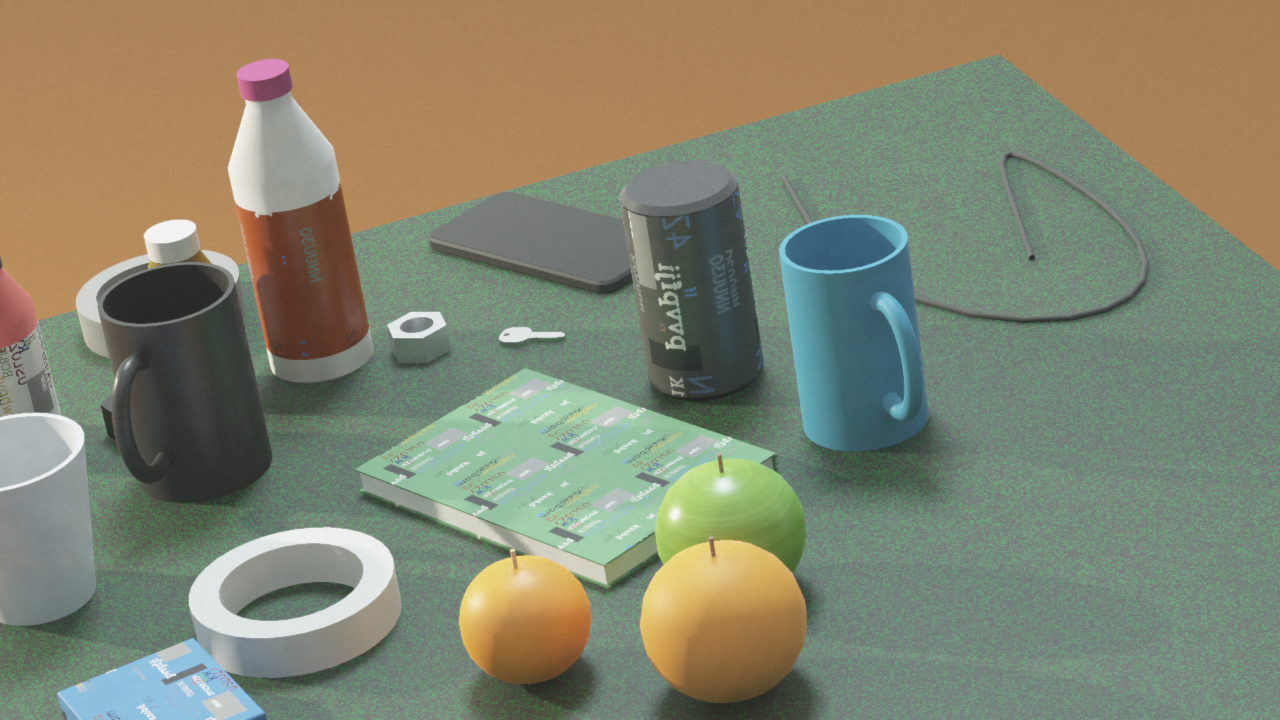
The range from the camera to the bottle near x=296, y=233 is 2.06m.
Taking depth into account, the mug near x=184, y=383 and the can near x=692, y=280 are 0.28m apart.
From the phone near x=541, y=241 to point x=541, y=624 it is 0.51m.
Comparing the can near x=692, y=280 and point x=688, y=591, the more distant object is the can near x=692, y=280.
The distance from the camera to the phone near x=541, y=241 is 2.21m.
